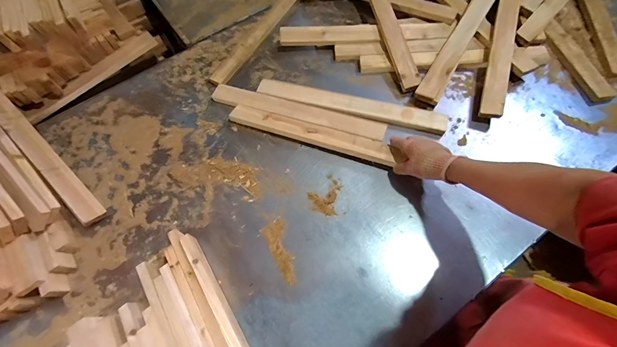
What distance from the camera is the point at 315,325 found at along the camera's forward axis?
21.49 inches

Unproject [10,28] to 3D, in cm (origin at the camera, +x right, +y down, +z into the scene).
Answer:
(-76.2, -36.9, 73.3)

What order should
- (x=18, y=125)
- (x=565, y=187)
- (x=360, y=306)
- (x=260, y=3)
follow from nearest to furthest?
(x=565, y=187)
(x=360, y=306)
(x=18, y=125)
(x=260, y=3)

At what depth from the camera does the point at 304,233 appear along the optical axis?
2.081ft

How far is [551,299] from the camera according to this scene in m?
0.23

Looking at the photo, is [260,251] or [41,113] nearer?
[260,251]

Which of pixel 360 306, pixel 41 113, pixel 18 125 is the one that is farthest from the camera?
pixel 41 113

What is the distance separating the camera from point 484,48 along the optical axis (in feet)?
2.74

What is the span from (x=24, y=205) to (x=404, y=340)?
80.5 cm

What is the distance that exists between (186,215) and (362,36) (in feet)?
2.33

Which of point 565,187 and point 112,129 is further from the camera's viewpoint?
point 112,129

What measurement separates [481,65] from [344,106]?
0.43m

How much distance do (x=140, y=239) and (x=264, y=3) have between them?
2.853ft

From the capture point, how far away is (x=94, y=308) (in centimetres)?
59.6

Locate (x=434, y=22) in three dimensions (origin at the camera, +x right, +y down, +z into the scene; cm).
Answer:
(38.6, -46.0, 87.7)

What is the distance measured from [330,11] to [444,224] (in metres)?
0.81

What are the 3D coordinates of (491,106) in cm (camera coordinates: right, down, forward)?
(45.9, -16.8, 71.9)

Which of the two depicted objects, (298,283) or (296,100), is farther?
(296,100)

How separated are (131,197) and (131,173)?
0.237 feet

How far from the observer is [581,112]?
742mm

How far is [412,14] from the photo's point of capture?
901 millimetres

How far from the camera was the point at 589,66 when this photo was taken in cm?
80.2

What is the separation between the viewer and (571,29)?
2.882ft
